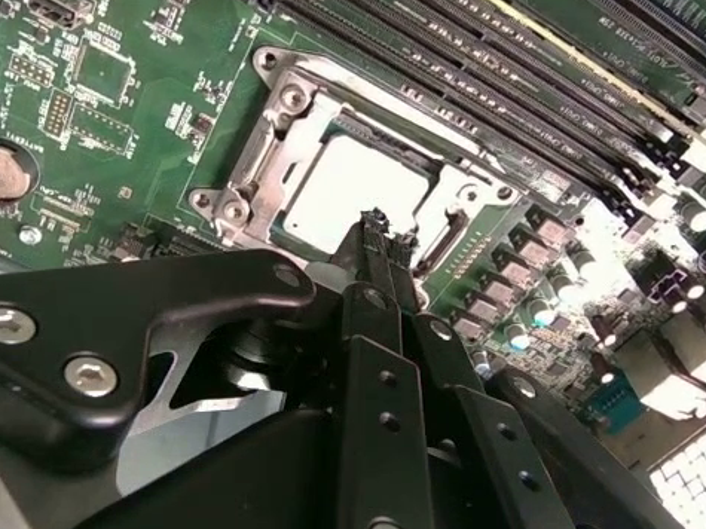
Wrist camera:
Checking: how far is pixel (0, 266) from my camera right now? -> Pixel (0, 266) is at a depth of 224 mm.
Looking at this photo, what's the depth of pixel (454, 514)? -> The camera sees pixel (454, 514) at a depth of 83 mm.
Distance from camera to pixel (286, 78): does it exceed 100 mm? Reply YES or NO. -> YES.
